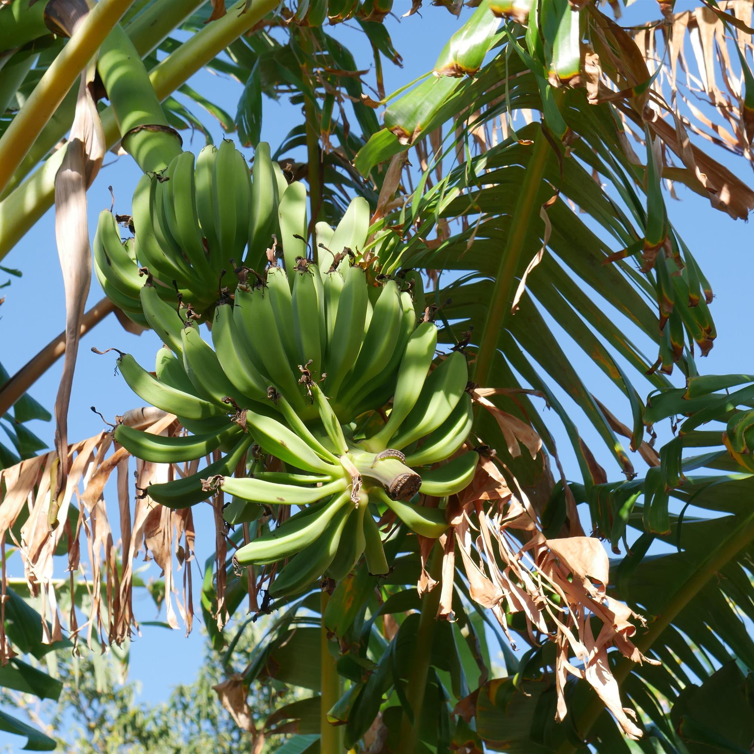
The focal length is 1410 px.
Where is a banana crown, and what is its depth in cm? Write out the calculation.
Position in the image: (297, 380)
Opposite edges: (171, 163), (382, 570)
Apparent size = sqrt((382 - 171)**2 + (570 - 163)**2) = 458 px
Actual size ~ 55.4 cm
Depth = focal length * actual size / apparent size = 1410 * 55.4 / 458 = 170.6 cm
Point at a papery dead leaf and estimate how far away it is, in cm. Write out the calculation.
Position in the image: (74, 237)
Opposite edges: (60, 488), (77, 20)
Apparent size = sqrt((77 - 60)**2 + (488 - 20)**2) = 468 px
Actual size ~ 60.0 cm
Depth = focal length * actual size / apparent size = 1410 * 60.0 / 468 = 180.8 cm
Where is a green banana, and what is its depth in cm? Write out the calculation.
Position in the image: (280, 491)
Opposite edges: (222, 488), (345, 488)
Apparent size = 345 - 222 = 123 px
Actual size ~ 14.0 cm
Depth = focal length * actual size / apparent size = 1410 * 14.0 / 123 = 160.5 cm
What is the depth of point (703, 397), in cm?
197.7
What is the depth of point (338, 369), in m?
1.681
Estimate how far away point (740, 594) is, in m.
2.273
